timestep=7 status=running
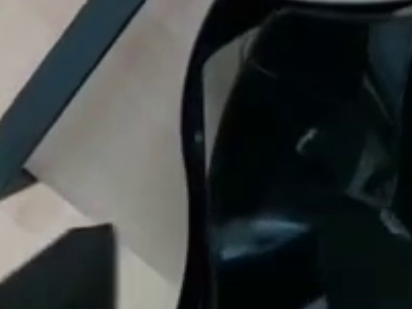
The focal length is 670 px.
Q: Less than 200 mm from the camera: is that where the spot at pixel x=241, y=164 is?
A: Yes
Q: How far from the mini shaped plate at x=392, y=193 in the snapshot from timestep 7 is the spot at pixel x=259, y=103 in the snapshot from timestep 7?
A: 31 mm
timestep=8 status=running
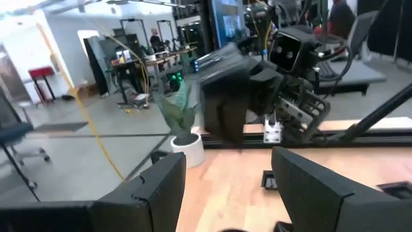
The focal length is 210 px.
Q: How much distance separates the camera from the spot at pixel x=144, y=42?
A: 5102 mm
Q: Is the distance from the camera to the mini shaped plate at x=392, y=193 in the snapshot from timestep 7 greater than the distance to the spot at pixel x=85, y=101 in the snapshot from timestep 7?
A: No
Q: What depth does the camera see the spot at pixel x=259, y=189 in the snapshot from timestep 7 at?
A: 125 mm
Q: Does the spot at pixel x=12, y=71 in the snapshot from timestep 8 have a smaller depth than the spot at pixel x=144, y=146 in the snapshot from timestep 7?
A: No
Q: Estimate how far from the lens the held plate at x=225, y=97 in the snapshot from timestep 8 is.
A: 248 mm
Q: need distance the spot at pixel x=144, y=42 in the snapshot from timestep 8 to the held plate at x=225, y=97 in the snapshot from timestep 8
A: 5421 mm
